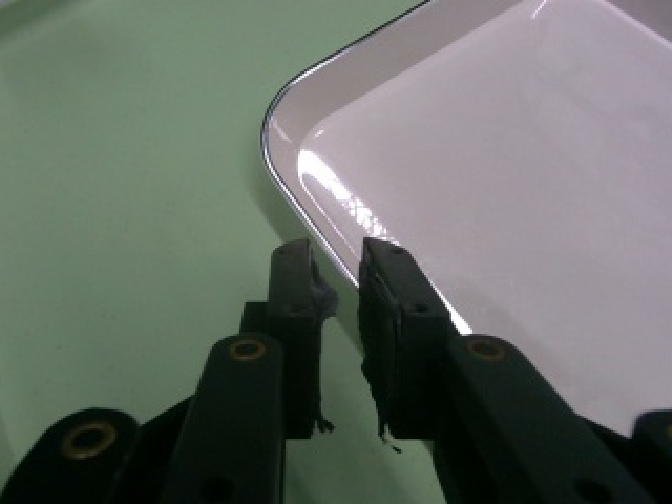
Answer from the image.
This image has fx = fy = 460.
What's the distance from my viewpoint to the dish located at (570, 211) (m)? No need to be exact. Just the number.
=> 0.15
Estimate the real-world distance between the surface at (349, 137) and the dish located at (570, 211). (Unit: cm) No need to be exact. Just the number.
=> 7
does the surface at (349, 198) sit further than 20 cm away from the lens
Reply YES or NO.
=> NO.
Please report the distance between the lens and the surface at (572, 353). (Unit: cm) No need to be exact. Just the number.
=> 13
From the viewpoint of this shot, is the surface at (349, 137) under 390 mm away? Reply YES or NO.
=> YES.
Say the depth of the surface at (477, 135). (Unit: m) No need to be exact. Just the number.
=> 0.16
